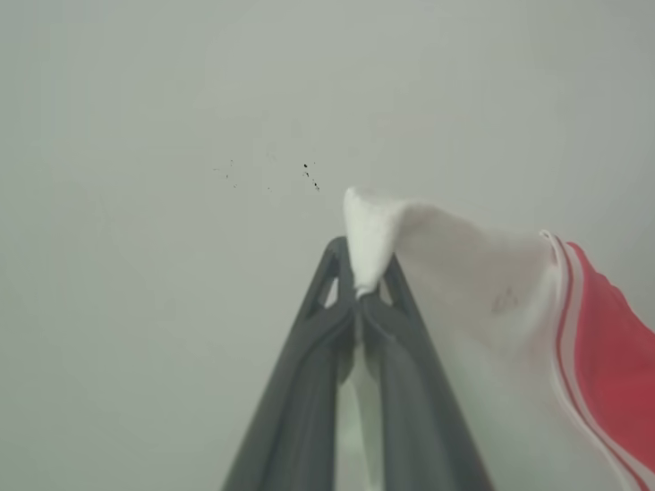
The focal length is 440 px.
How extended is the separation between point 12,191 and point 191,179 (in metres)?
0.190

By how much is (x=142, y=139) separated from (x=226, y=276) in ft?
0.591

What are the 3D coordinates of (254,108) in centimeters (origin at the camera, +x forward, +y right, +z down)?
(50.7, -8.5, -15.9)

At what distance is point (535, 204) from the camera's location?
0.531 meters

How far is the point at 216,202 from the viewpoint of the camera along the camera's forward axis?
0.516 meters

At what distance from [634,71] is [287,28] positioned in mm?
455

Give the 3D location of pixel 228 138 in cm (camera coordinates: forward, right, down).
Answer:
(50.9, -11.4, -12.4)

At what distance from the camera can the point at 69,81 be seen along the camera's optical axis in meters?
0.492

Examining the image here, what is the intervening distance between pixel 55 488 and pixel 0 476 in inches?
2.46

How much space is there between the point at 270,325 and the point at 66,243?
0.795 feet

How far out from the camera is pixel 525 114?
0.521 m

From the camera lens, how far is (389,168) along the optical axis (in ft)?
1.708

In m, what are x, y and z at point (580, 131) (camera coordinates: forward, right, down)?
(0.526, 0.326, -0.148)

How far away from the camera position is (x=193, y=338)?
52.8 cm

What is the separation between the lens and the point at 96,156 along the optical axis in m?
0.503

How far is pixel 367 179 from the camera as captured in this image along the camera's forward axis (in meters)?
0.522

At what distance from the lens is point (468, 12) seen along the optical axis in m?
0.507

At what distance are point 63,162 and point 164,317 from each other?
20.4 centimetres
